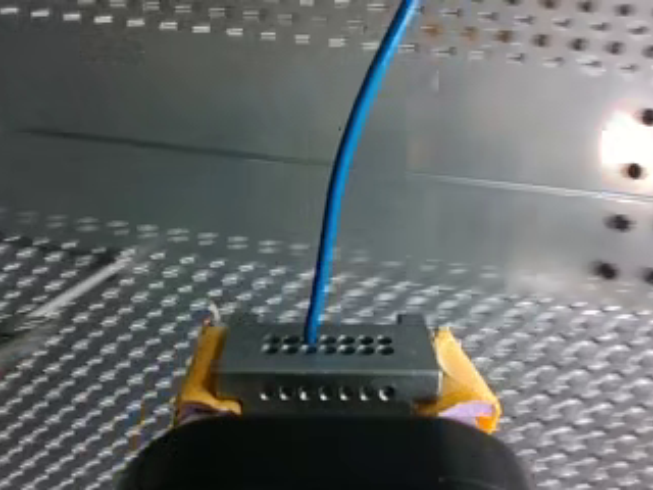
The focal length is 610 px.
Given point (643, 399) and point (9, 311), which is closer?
point (643, 399)

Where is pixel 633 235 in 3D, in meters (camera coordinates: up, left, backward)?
(0.005, -0.180, -0.364)

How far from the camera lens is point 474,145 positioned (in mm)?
361

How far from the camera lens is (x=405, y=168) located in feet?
1.210

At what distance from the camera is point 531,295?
14.95 inches

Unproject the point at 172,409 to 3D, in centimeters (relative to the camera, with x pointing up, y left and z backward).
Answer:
(-11.5, 10.8, -42.5)

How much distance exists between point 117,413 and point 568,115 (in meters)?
0.352

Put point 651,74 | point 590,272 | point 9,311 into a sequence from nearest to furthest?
1. point 651,74
2. point 590,272
3. point 9,311

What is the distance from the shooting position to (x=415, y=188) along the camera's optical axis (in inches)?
14.61

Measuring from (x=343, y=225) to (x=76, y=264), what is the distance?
0.180 meters

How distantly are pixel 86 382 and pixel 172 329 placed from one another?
0.076 m

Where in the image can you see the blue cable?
(339,184)

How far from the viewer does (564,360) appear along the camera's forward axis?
15.27 inches

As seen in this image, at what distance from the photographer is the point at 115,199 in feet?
1.288

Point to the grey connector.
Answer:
(327, 368)

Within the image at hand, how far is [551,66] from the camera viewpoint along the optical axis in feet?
1.138

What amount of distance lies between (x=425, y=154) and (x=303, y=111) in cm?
7.7

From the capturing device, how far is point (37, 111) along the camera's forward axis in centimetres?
38.4

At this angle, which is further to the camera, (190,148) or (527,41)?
(190,148)
